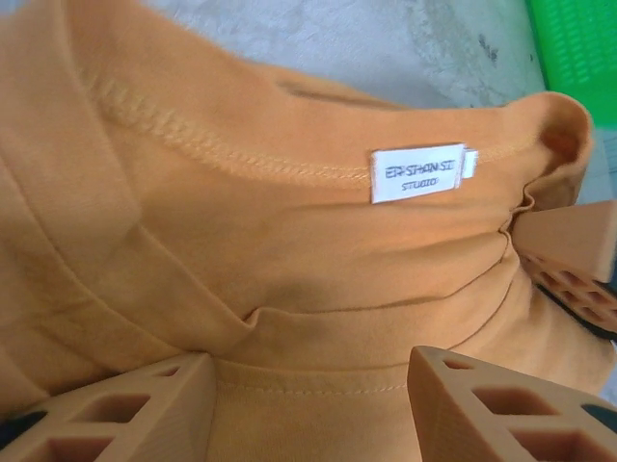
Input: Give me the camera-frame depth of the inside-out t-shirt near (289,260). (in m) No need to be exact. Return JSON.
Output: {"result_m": 0.11}
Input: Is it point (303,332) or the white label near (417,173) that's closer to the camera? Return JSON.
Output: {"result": "point (303,332)"}
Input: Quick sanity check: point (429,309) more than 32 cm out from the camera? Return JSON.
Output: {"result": false}
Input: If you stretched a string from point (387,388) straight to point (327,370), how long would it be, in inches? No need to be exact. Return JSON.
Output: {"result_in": 1}
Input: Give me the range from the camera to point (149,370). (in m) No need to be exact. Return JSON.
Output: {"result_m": 0.08}
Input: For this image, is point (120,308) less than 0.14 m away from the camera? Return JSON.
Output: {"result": true}
